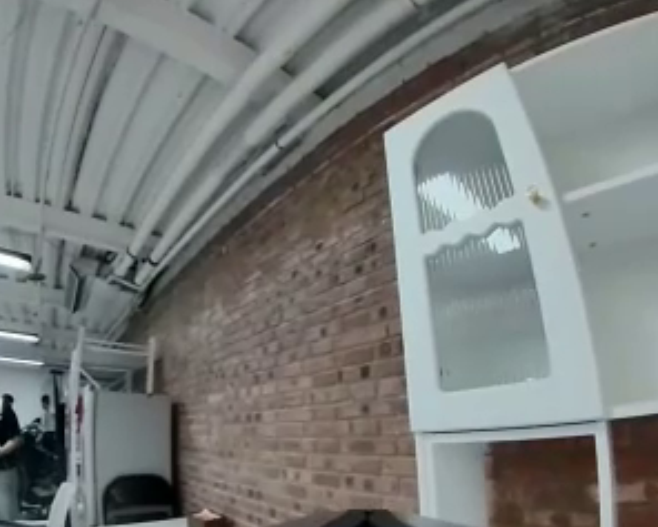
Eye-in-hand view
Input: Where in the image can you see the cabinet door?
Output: (x=483, y=274)
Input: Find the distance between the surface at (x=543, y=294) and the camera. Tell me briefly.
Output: That's 40.6 cm.
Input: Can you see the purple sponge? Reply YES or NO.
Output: NO
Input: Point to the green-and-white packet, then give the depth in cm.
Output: I don't see the green-and-white packet anywhere in the frame.
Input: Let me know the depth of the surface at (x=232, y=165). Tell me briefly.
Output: I'd say 169.4 cm.
